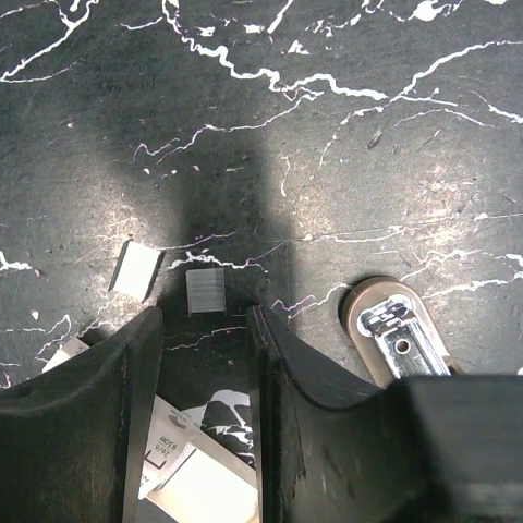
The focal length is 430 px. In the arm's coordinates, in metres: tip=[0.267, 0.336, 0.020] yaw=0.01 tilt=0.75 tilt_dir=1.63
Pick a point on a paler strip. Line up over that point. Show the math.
Paler strip: pixel (137, 269)
Where the gripper would land: (204, 311)
Error right in the image ≈ -0.024 m
Error up in the image ≈ 0.014 m
Image right, in the arm's axes = (cos(yaw), sin(yaw)) = (cos(0.01), sin(0.01)) = (1.000, 0.010)
Image up, in the arm's axes = (-sin(yaw), cos(yaw)) = (-0.010, 1.000)
Move = error right · image right + error up · image up = -0.024 · (1.000, 0.010) + 0.014 · (-0.010, 1.000) = (-0.024, 0.014) m
Goal = tip + move = (0.267, 0.336) + (-0.024, 0.014) = (0.243, 0.350) m
Distance to move = √((-0.024)² + 0.014²) = 0.028 m
Lined up to begin with (within 0.02 m)? 0.028 ≥ 0.02, so no
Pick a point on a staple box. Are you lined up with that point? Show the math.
Staple box: pixel (195, 470)
Where the gripper would land: (204, 311)
Error right in the image ≈ -0.003 m
Error up in the image ≈ -0.055 m
Image right, in the arm's axes = (cos(yaw), sin(yaw)) = (cos(0.01), sin(0.01)) = (1.000, 0.010)
Image up, in the arm's axes = (-sin(yaw), cos(yaw)) = (-0.010, 1.000)
Move = error right · image right + error up · image up = -0.003 · (1.000, 0.010) + (-0.055) · (-0.010, 1.000) = (-0.002, -0.055) m
Goal = tip + move = (0.267, 0.336) + (-0.002, -0.055) = (0.265, 0.281) m
Distance to move = √((-0.002)² + (-0.055)²) = 0.055 m
Lined up (within 0.02 m)? 0.055 ≥ 0.02, so no
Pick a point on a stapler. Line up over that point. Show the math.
Stapler: pixel (396, 339)
Where the gripper would land: (204, 311)
Error right in the image ≈ 0.063 m
Error up in the image ≈ -0.006 m
Image right, in the arm's axes = (cos(yaw), sin(yaw)) = (cos(0.01), sin(0.01)) = (1.000, 0.010)
Image up, in the arm's axes = (-sin(yaw), cos(yaw)) = (-0.010, 1.000)
Move = error right · image right + error up · image up = 0.063 · (1.000, 0.010) + (-0.006) · (-0.010, 1.000) = (0.063, -0.005) m
Goal = tip + move = (0.267, 0.336) + (0.063, -0.005) = (0.330, 0.331) m
Distance to move = √(0.063² + (-0.005)²) = 0.063 m
Lined up to begin with (within 0.02 m)? 0.063 ≥ 0.02, so no
